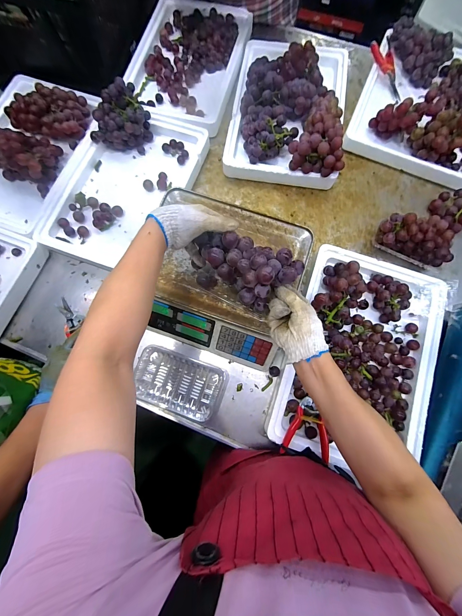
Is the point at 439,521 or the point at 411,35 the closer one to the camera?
the point at 439,521

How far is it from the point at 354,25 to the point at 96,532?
2321 millimetres

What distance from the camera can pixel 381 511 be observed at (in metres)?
0.30

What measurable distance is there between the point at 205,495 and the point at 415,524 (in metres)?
0.30

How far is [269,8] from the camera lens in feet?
2.57

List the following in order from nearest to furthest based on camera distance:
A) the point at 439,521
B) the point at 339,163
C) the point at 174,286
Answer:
the point at 439,521 → the point at 174,286 → the point at 339,163

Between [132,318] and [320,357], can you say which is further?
[320,357]

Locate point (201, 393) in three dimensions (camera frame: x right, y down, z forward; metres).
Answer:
(-0.065, 0.189, 0.541)

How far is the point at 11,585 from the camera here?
0.15 m

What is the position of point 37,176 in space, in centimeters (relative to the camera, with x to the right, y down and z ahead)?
(-50.3, -34.2, 63.5)

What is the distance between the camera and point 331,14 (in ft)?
4.59

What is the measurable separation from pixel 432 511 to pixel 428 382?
32.6 centimetres

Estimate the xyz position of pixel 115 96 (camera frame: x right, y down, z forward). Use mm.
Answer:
(-291, -533, 613)

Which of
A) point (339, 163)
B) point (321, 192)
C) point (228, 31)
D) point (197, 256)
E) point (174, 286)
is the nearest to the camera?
point (197, 256)

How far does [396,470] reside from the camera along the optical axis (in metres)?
0.31

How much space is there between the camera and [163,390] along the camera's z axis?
547 mm

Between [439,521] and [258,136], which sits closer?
[439,521]

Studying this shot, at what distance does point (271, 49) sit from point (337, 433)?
1.02m

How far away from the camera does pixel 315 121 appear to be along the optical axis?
1.912 feet

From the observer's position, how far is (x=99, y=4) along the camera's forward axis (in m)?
0.63

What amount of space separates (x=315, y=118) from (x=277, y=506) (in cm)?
75.0

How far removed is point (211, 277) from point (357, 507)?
382 millimetres

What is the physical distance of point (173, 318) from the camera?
532 mm
